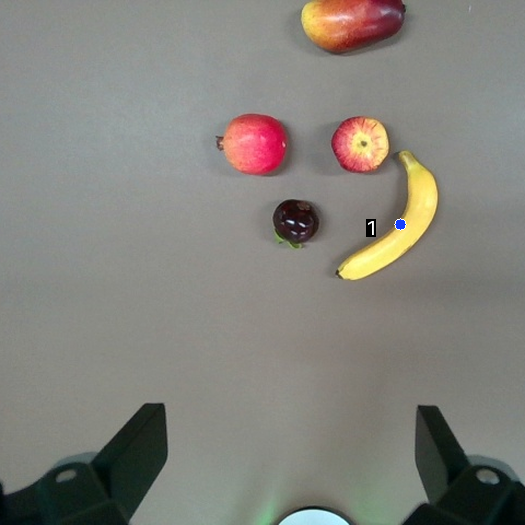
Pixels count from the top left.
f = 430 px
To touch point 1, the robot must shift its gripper 0.121 metres right, 0.083 metres up and 0.411 metres forward.
